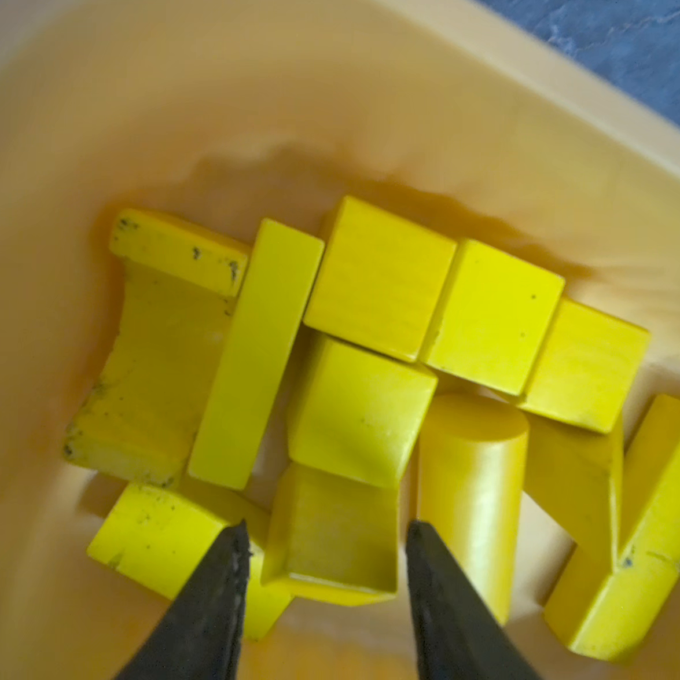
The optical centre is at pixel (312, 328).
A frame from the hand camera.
Input: Please determine the vector pointing from the gripper's fingertips to the cylinder, with components in cm along the camera axes (x right, y down, z forward).
Output: (4.1, -1.3, 0.9)
Input: Locate the yellow building blocks in 3D relative to the camera. Output x, y, z in cm, where the axes are x right, y down, z forward.
Output: (1.4, -1.0, 9.1)
